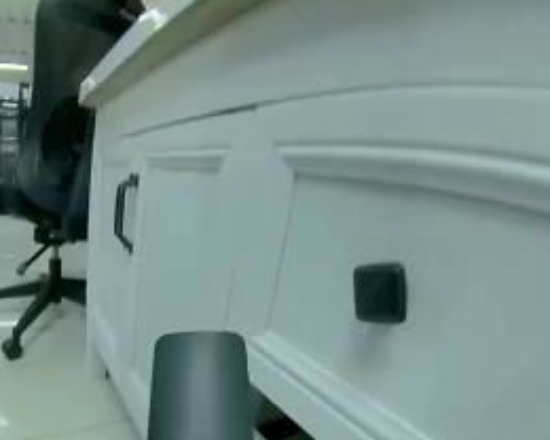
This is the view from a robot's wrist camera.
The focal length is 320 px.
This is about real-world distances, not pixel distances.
### What is the direct line distance between the point at 362,202 and the point at 235,96?
~16.4 cm

### The point at 402,41 or the point at 261,111, which one's closer?
The point at 402,41

### nearer the camera? the point at 195,144 or the point at 312,157
The point at 312,157

### What is the Euclidean distance between the point at 195,144 and the point at 261,111?
~10.8 cm

### Please tell me the depth of the point at 218,367 as seen from the camera.
~10.7 cm

### Is it the point at 235,96 or the point at 362,202 that's closer to the camera?
The point at 362,202

### What's the straight distance from the point at 312,157 over to the point at 218,367?
~15.1 cm

